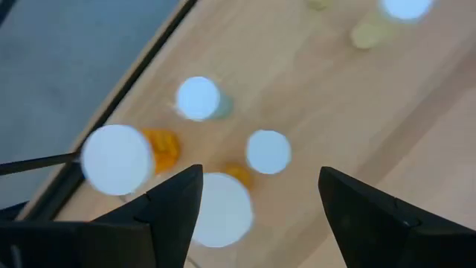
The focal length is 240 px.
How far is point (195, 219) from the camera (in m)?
0.091
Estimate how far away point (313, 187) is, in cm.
20.3
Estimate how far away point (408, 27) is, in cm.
18.7
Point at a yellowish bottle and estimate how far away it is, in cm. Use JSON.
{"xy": [396, 14], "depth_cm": 13.2}
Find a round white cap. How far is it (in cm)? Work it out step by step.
Position in the image: (116, 153)
Edges: (92, 132), (140, 185)
Span in pixels = sqrt((140 - 92)^2 + (185 - 132)^2) = 72 px
True span: about 4.5 cm
Distance from the camera = focal length * true span / span in pixels = 240 * 4.5 / 72 = 15.0 cm
